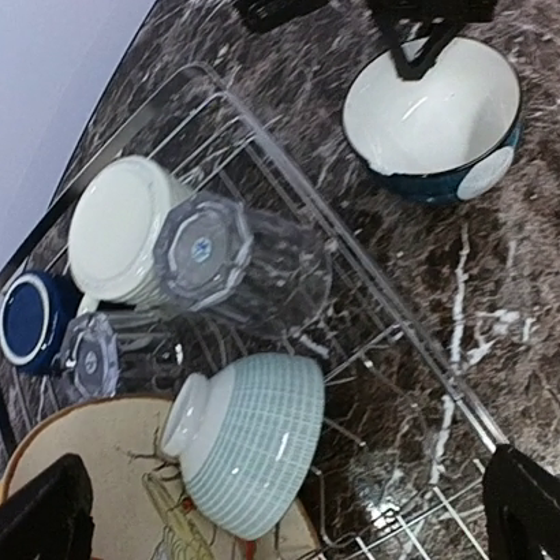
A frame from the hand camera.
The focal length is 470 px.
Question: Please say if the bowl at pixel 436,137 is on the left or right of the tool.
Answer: right

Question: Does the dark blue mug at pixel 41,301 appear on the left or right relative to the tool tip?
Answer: left

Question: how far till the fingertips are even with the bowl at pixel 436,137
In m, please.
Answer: 0.23

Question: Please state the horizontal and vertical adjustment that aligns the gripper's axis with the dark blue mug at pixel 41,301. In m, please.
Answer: left: 0.18, then down: 0.09

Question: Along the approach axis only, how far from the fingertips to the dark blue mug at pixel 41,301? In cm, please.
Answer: 21

